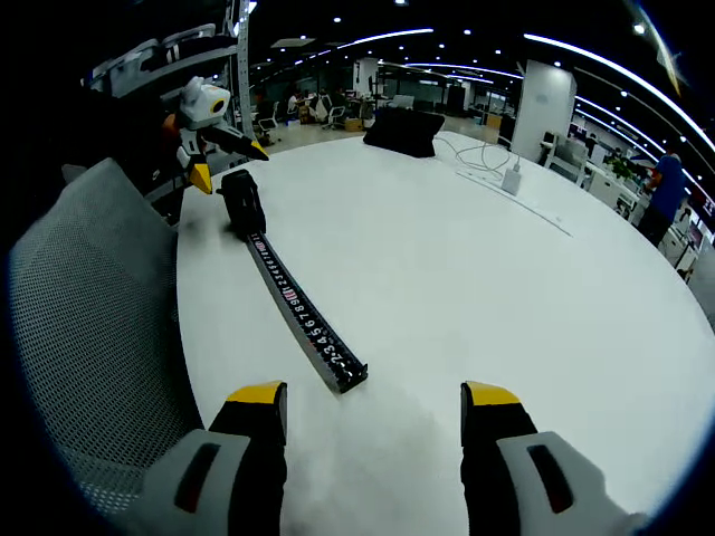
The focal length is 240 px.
The blade at pixel column 303, row 318 and the case at pixel column 240, row 200 are 19 cm apart.
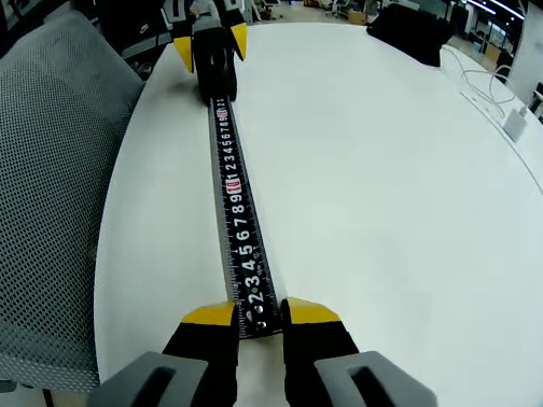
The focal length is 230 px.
The blade at pixel column 234, row 199 and the case at pixel column 214, row 68 are 15 cm apart.
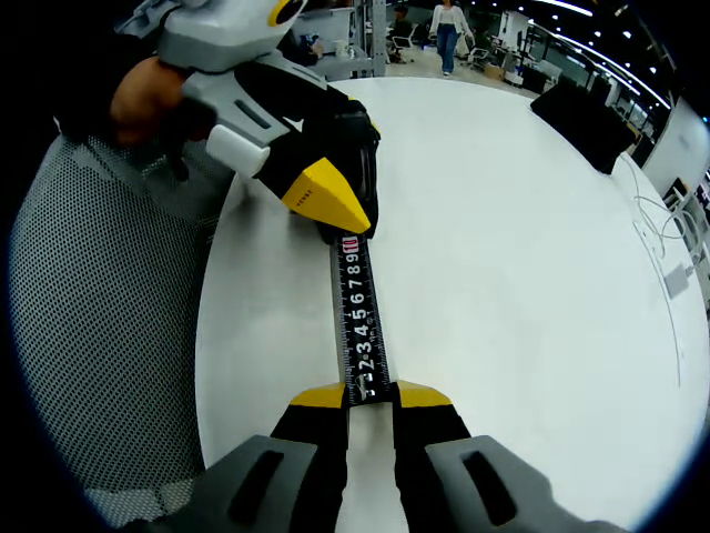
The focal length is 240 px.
The point at column 256, row 349 and the blade at pixel column 355, row 305 are 7 cm apart.
